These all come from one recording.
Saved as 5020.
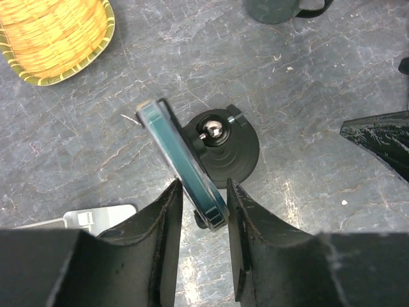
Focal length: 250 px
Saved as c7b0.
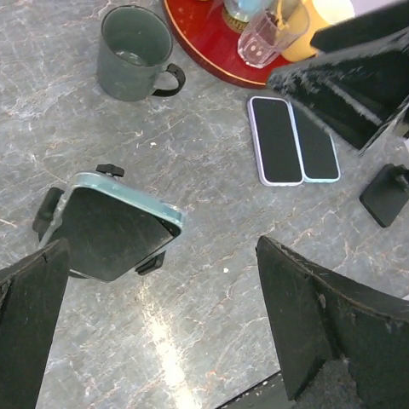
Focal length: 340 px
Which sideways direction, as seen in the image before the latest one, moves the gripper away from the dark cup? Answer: Left.
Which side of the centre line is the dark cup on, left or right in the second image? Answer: Left.
